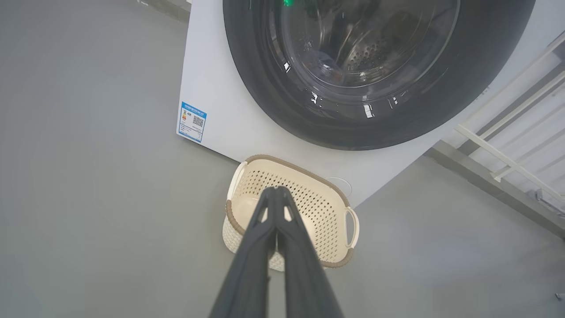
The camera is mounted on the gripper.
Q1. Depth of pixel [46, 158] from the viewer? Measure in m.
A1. From the lens, pixel [46, 158] is about 0.419 m away.

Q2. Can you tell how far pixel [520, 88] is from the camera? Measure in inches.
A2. Measured from the camera, pixel [520, 88] is 41.9 in away.

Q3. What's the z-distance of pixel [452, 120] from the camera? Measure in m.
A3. Along the camera's viewing axis, pixel [452, 120] is 0.428 m out.

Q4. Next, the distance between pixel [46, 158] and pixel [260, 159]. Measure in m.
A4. The vector from pixel [46, 158] to pixel [260, 159] has a length of 0.440 m.

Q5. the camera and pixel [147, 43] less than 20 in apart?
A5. nope

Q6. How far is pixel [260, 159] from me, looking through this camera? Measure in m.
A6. In this image, the depth of pixel [260, 159] is roughly 0.496 m.

